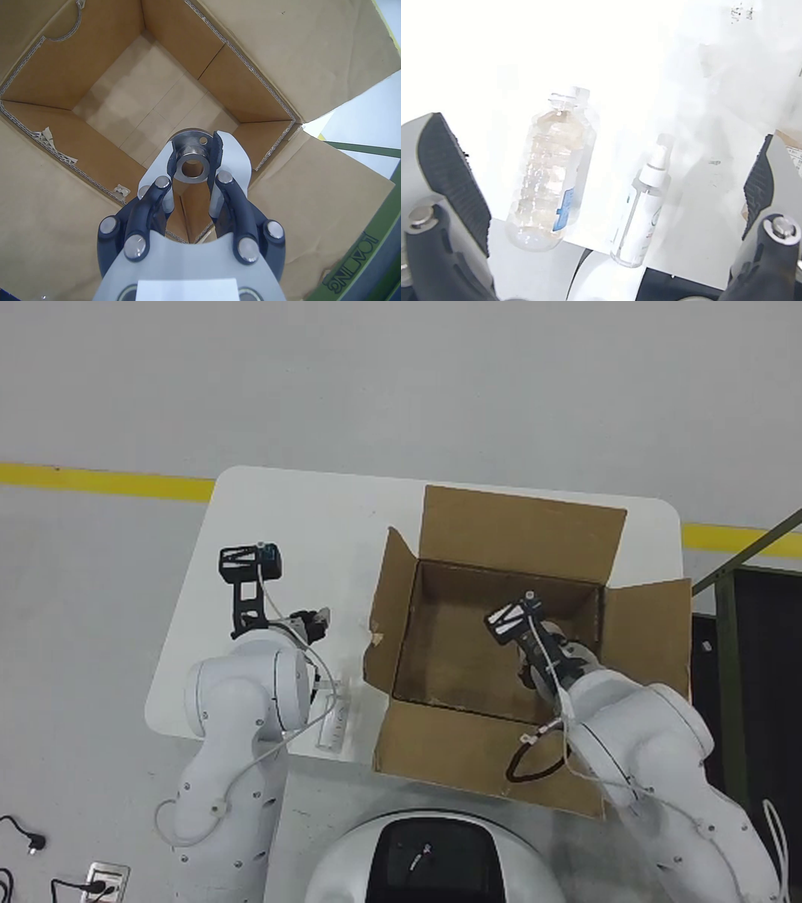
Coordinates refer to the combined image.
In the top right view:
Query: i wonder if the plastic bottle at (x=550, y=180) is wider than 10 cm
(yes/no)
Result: no
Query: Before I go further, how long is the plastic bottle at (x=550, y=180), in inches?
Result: Around 7.1 in, longest side.
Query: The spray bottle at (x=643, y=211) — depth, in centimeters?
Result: The depth is 33.3 cm.
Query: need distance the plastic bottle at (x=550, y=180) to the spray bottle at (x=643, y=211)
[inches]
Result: Roughly 4.8 in in a straight line.
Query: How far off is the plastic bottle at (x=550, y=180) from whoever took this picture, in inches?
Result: It's about 14.9 in away.
